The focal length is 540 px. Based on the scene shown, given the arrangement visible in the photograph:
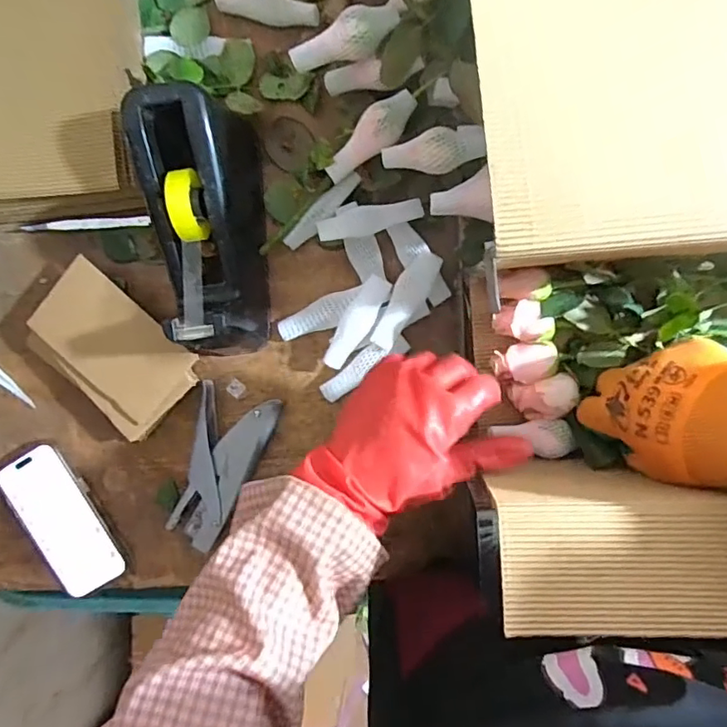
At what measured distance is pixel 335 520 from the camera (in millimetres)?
325

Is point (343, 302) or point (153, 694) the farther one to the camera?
point (343, 302)

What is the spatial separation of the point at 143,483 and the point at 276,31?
43.1cm

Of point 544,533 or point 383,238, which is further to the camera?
point 383,238

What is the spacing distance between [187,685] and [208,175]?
1.095 feet

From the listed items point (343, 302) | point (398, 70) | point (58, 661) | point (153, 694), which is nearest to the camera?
point (153, 694)

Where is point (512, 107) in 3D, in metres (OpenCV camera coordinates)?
(0.079, -0.136, 0.289)

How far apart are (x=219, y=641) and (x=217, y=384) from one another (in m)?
0.257

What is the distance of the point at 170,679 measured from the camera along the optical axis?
0.944 feet

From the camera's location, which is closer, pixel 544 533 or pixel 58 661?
pixel 544 533

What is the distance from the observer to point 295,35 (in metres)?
0.468

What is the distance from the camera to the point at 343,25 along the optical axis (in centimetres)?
39.4

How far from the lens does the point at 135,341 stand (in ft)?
1.547

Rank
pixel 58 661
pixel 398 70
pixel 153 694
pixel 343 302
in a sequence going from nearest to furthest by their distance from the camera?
pixel 153 694
pixel 398 70
pixel 343 302
pixel 58 661

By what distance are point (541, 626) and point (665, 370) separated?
0.163 metres

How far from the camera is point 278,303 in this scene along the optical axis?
1.638 feet

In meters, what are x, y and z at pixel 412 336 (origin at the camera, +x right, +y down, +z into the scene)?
(0.043, -0.024, 0.485)

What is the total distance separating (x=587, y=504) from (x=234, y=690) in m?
0.219

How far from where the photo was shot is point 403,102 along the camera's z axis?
1.362 feet

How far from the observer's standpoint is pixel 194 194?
0.410 meters

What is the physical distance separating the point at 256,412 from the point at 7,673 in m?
0.740

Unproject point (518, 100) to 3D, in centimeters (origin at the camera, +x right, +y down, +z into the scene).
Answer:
(8.3, -14.1, 29.1)

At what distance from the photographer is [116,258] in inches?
19.97
